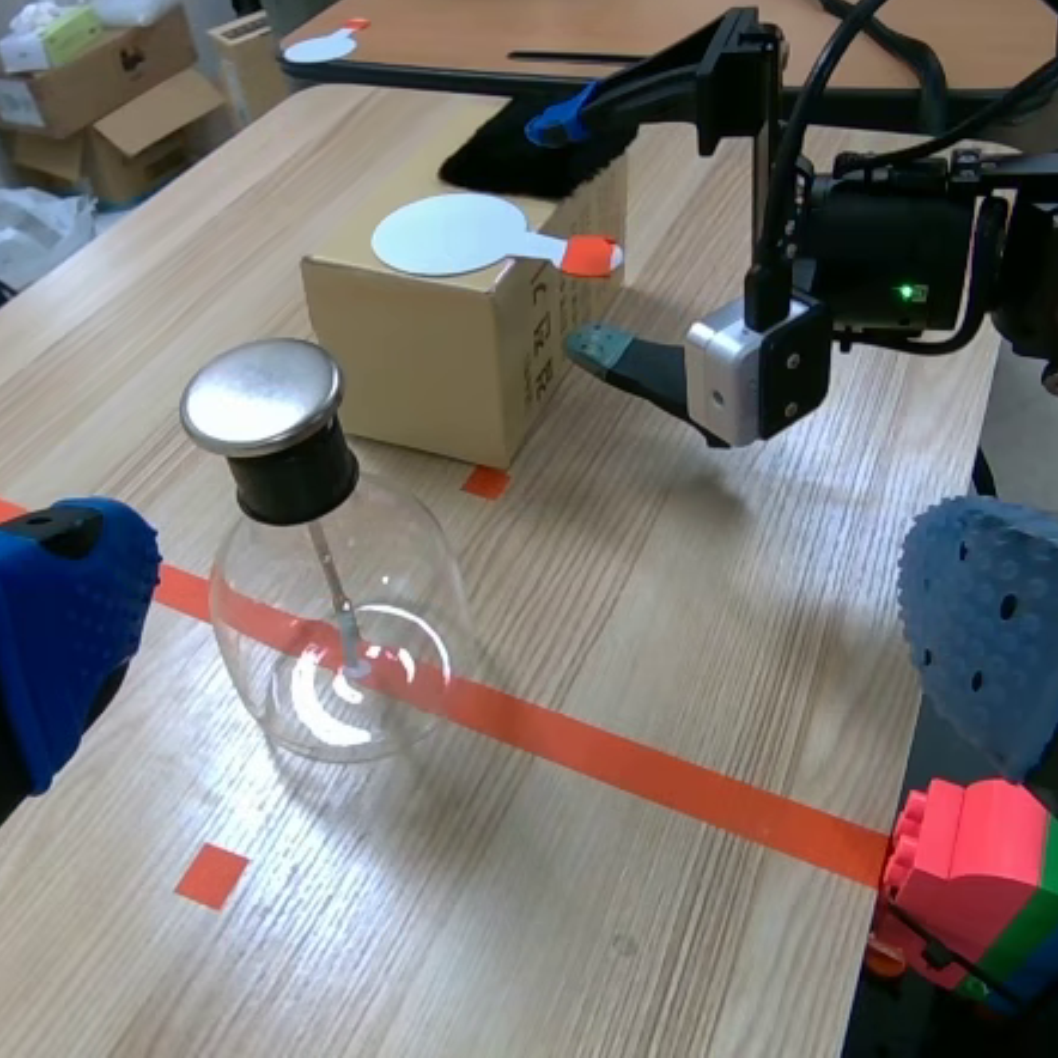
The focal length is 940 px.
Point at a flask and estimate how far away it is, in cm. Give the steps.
Position in the image: (338, 609)
Endpoints: (212, 581), (430, 515)
Span in the image = √((430 − 212)² + (581 − 515)²) = 228 px
True span ≈ 7.8 cm
Distance from the camera = focal length × true span / span in the image = 940 × 7.8 / 228 = 32.2 cm
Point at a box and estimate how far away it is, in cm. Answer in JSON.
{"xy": [125, 63], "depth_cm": 226.0}
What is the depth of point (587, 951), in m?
0.30
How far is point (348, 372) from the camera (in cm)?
46.3
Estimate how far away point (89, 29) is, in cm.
222.0
